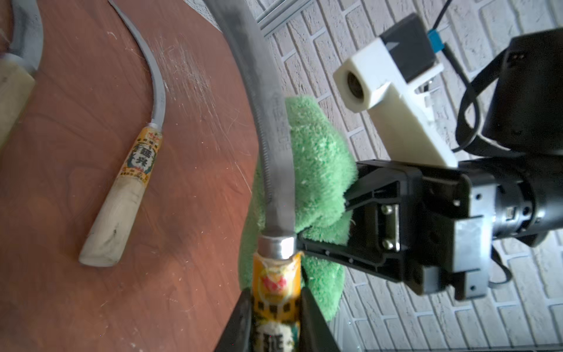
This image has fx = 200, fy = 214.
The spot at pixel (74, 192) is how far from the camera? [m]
0.148
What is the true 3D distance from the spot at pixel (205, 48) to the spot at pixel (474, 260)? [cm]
47.9
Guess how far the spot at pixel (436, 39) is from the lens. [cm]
12.1
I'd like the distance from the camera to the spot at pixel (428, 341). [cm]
55.9
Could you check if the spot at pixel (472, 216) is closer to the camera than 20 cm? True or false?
True
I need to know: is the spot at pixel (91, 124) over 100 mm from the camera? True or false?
True
